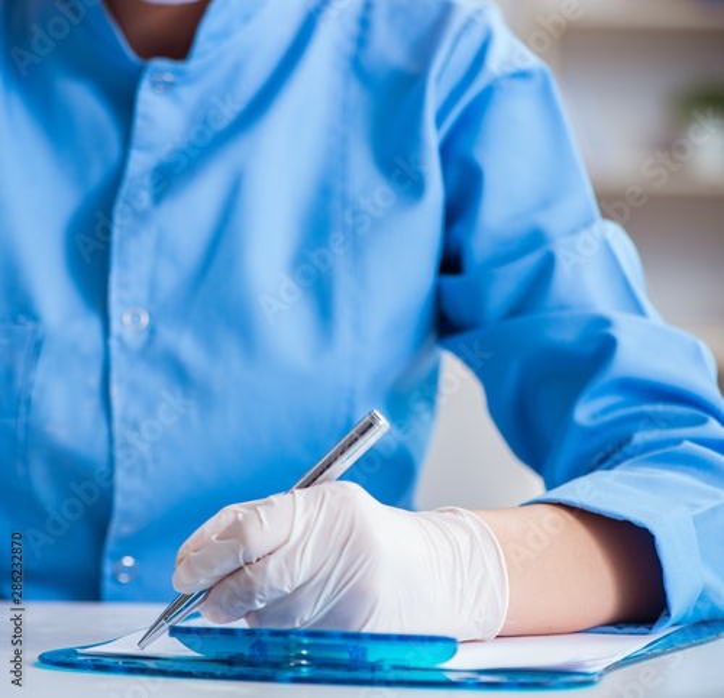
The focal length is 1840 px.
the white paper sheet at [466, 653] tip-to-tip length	0.263 m
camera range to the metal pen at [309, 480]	0.874 m
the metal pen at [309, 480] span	0.154 m
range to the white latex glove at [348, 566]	0.846 m
